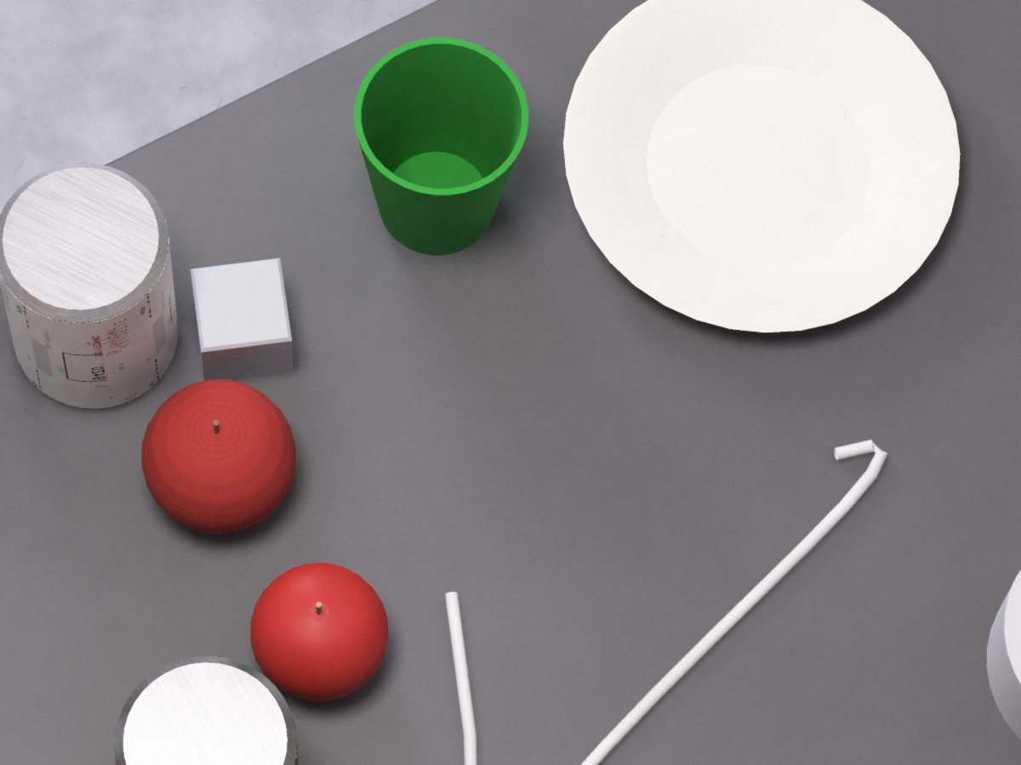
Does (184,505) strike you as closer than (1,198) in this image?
Yes

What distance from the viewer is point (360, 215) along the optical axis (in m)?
1.734

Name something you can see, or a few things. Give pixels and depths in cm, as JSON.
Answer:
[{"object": "plate", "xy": [761, 158], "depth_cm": 174.9}, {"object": "can", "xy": [88, 285], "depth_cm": 159.7}]

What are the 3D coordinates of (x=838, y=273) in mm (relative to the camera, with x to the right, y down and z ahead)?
(149, -50, 1722)

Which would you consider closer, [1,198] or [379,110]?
[379,110]

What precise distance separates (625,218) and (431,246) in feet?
0.295

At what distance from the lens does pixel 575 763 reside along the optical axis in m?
1.643

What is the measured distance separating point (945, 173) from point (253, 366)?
12.95 inches

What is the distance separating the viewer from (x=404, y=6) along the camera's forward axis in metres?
2.588

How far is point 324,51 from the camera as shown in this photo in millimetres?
2573

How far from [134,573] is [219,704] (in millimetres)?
150

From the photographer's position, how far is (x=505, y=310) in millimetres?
1720

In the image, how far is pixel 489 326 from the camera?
1.717 m

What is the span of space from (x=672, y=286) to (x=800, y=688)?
19.2 centimetres

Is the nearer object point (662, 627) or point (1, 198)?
point (662, 627)

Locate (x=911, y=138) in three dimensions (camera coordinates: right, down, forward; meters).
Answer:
(0.185, -0.113, 1.746)

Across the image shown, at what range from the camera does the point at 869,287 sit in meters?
1.711

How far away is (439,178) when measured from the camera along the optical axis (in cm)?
173.8
